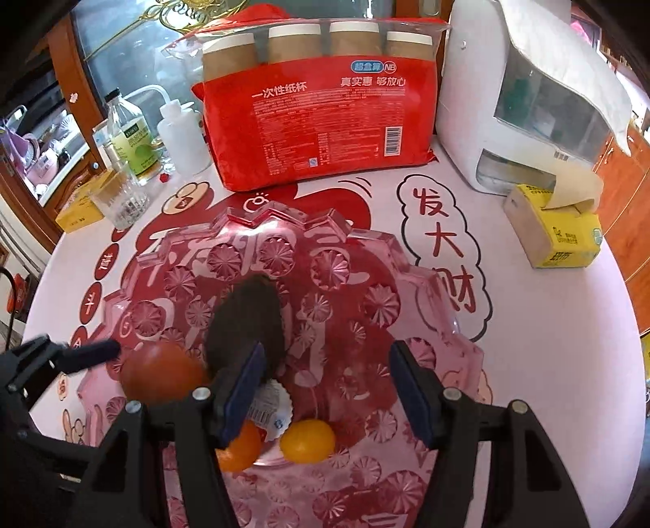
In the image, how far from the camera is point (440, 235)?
241 mm

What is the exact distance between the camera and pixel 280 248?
0.18m

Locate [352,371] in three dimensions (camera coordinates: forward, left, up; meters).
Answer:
(0.173, -0.019, -0.067)

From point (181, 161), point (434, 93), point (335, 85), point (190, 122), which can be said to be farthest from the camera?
point (181, 161)

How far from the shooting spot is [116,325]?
0.14m

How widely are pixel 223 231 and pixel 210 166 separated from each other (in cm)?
24.0

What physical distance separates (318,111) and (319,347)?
0.23 meters

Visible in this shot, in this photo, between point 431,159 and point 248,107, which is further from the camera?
point 431,159

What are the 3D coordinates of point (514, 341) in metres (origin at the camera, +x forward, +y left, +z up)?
(0.177, -0.176, -0.058)

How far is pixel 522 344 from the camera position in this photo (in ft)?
0.57

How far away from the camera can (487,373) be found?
0.17m

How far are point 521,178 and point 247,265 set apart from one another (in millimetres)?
330

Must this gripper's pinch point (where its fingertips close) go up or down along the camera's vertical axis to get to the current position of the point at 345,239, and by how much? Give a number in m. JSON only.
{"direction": "up", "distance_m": 0.063}

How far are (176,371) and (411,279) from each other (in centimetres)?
15.4

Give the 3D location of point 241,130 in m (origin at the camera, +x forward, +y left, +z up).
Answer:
(0.216, 0.088, 0.156)

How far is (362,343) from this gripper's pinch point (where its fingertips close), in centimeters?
4.8

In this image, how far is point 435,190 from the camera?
0.28 meters

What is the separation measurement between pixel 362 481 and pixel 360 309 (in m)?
0.12

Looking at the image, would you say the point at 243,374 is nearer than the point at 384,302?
Yes

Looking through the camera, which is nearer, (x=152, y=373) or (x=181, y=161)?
(x=152, y=373)

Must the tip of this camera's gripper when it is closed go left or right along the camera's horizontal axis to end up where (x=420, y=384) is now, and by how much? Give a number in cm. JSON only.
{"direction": "right", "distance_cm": 3.4}

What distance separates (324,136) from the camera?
242mm

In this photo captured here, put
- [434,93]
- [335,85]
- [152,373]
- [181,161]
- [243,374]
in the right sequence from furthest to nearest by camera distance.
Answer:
1. [181,161]
2. [434,93]
3. [335,85]
4. [152,373]
5. [243,374]

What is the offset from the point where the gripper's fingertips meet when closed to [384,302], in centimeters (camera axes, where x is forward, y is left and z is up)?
(2.9, -3.7, 2.1)

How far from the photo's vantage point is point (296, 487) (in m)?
0.13

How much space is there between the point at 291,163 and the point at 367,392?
0.25 meters

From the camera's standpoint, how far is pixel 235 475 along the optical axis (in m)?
0.14
